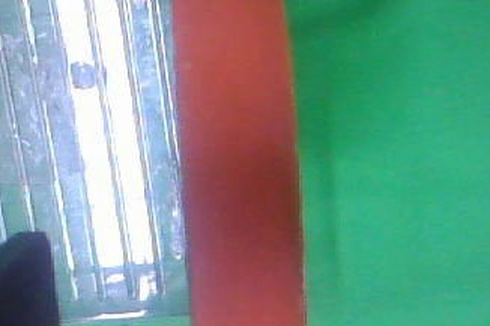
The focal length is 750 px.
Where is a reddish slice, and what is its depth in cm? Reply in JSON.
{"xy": [233, 59], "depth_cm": 12.3}
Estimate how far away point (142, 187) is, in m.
0.270
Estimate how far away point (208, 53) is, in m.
0.123
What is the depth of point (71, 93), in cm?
26.2
